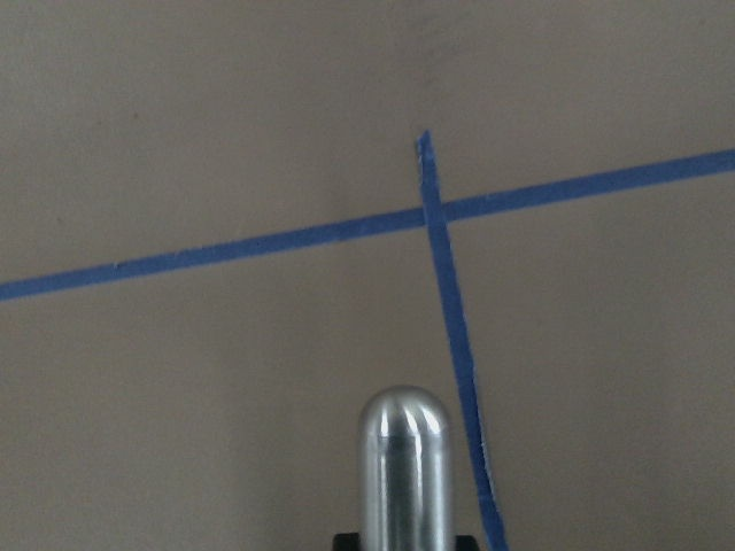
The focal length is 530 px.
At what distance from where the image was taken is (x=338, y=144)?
0.277m

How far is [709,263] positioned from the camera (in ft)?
0.817

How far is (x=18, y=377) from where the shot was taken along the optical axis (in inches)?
11.85

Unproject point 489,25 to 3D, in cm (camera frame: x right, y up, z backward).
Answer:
(6.1, 12.7, -26.8)

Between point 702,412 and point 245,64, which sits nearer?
point 702,412

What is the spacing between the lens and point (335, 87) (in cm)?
27.9

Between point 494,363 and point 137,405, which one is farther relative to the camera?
point 137,405

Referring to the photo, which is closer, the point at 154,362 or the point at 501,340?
the point at 501,340

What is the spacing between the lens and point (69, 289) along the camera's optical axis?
298mm

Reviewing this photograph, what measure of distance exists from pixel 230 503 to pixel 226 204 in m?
0.157

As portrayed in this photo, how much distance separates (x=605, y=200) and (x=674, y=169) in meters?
0.034

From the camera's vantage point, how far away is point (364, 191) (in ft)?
0.899

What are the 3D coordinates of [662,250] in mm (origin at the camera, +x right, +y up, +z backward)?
(139, 13, -252)

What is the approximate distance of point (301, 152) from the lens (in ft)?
0.919

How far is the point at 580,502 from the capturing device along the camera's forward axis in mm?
254

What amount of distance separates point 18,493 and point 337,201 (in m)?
0.242

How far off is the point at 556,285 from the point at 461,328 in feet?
0.165

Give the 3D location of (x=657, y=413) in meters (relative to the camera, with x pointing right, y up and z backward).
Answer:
(0.136, -0.063, -0.250)

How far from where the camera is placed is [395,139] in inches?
10.74

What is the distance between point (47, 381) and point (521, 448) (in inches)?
10.14

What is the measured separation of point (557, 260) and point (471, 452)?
10.3 cm
